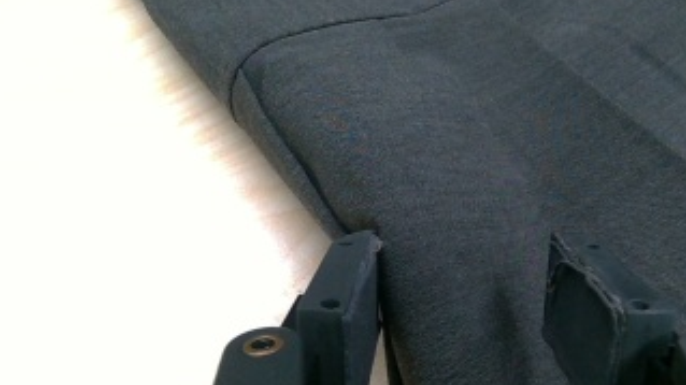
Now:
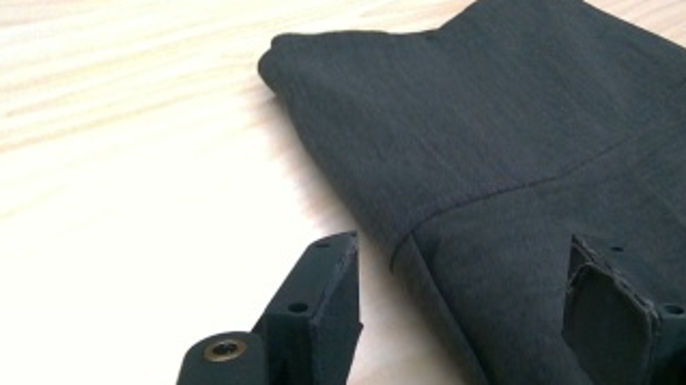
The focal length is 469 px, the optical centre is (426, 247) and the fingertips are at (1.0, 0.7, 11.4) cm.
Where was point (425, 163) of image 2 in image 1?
[266, 8]
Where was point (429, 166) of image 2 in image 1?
[268, 10]
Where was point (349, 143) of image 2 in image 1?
out of view
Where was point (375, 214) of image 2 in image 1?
[210, 60]
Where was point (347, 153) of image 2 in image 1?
[185, 9]
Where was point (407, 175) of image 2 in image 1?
[243, 18]
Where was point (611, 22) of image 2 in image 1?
out of view
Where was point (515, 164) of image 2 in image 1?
[363, 2]
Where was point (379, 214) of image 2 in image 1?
[213, 59]
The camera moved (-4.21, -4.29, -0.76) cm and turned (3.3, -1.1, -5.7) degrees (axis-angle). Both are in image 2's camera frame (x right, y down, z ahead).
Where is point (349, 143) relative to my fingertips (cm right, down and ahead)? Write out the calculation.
Same point in image 1: out of view, so can't triangulate
Estimated depth ≈ 18.2 cm
Right of the camera = (x - centre x) · depth / focal length = (349 - 426) · 18.2 / 469 = -3.0 cm
Down from the camera = (y - centre y) · depth / focal length = (143 - 247) · 18.2 / 469 = -4.0 cm
From the fingertips = (right, down, depth) - fingertips = (-3.0, -4.0, 18.2) - (1.0, 0.7, 11.4) = (-4.0, -4.7, 6.8) cm
Between the fingers? no
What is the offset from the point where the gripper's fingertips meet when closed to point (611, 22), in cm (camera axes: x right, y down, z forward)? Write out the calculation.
Same point in image 1: out of view, so can't triangulate
Estimated depth ≈ 28.9 cm
Right of the camera ≈ 11.6 cm
Down from the camera ≈ -14.0 cm
From the fingertips = (right, down, depth) - fingertips = (11.6, -14.0, 28.9) - (1.0, 0.7, 11.4) = (10.6, -14.7, 17.5) cm
Between the fingers? no
